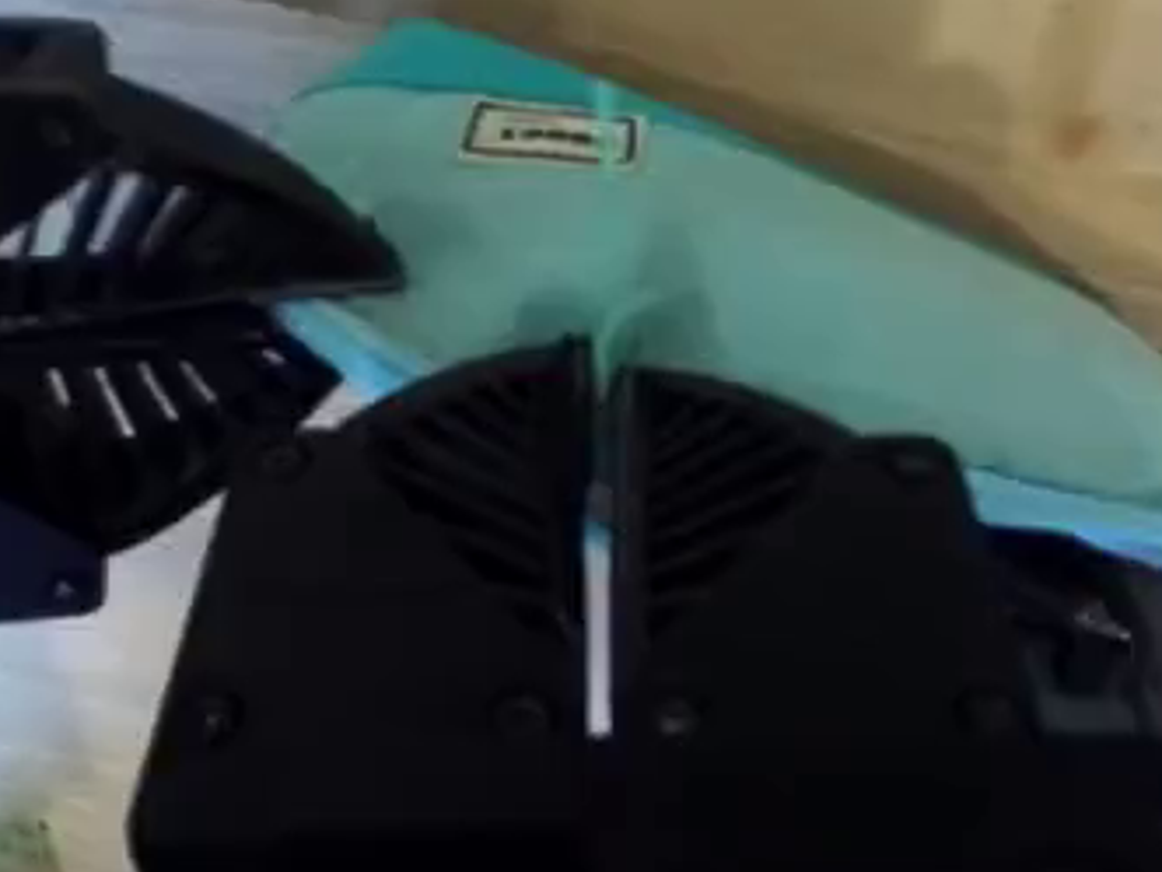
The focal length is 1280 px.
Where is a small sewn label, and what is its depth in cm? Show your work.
Position in the image: (519, 131)
Edge pixels: (467, 129), (638, 139)
Apparent size = √((638 − 467)² + (139 − 129)²) = 171 px
Actual size ≈ 3.0 cm
Distance from the camera = focal length × actual size / apparent size = 1280 × 3.0 / 171 = 22.5 cm
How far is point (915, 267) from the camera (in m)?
0.22
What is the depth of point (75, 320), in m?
0.19
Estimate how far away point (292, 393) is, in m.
0.21
